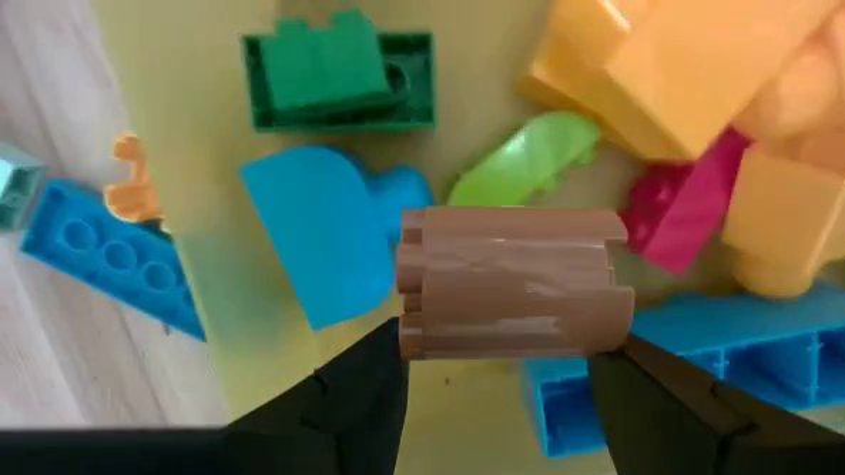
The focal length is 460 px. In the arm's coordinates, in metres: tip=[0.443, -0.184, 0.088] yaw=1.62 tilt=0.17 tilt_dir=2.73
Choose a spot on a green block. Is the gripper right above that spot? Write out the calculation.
Green block: pixel (20, 166)
Where the gripper would land: (465, 258)
Offset right in the image ~ -0.168 m
Offset up in the image ~ 0.039 m
Image right, in the arm's axes = (cos(yaw), sin(yaw)) = (cos(1.62), sin(1.62)) = (-0.049, 0.999)
Image up, in the arm's axes = (-sin(yaw), cos(yaw)) = (-0.999, -0.049)
Move = offset right * image right + offset up * image up = -0.168 * (-0.049, 0.999) + 0.039 * (-0.999, -0.049) = (-0.031, -0.170) m
New position = tip + move = (0.443, -0.184) + (-0.031, -0.170) = (0.412, -0.354) m
Length of the move = sqrt((-0.031)**2 + (-0.170)**2) = 0.173 m
Lined up (within 0.02 m)? 0.173 >= 0.02, so no
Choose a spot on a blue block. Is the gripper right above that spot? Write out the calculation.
Blue block: pixel (111, 254)
Where the gripper would land: (465, 258)
Offset right in the image ~ -0.141 m
Offset up in the image ~ 0.005 m
Image right, in the arm's axes = (cos(yaw), sin(yaw)) = (cos(1.62), sin(1.62)) = (-0.049, 0.999)
Image up, in the arm's axes = (-sin(yaw), cos(yaw)) = (-0.999, -0.049)
Move = offset right * image right + offset up * image up = -0.141 * (-0.049, 0.999) + 0.005 * (-0.999, -0.049) = (0.002, -0.141) m
New position = tip + move = (0.443, -0.184) + (0.002, -0.141) = (0.445, -0.325) m
Length of the move = sqrt(0.002**2 + (-0.141)**2) = 0.141 m
Lined up (within 0.02 m)? 0.141 >= 0.02, so no
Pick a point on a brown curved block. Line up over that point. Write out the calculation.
Brown curved block: pixel (510, 291)
Where the gripper would land: (465, 258)
Offset right in the image ~ -0.003 m
Offset up in the image ~ 0.017 m (as if seen from straight overhead; perspective puts the point's pixel below the landing spot)
Image right, in the arm's axes = (cos(yaw), sin(yaw)) = (cos(1.62), sin(1.62)) = (-0.049, 0.999)
Image up, in the arm's axes = (-sin(yaw), cos(yaw)) = (-0.999, -0.049)
Move = offset right * image right + offset up * image up = -0.003 * (-0.049, 0.999) + 0.017 * (-0.999, -0.049) = (-0.017, -0.004) m
New position = tip + move = (0.443, -0.184) + (-0.017, -0.004) = (0.426, -0.188) m
Length of the move = sqrt((-0.017)**2 + (-0.004)**2) = 0.017 m
Lined up to begin with (within 0.02 m)? 0.017 < 0.02, so yes
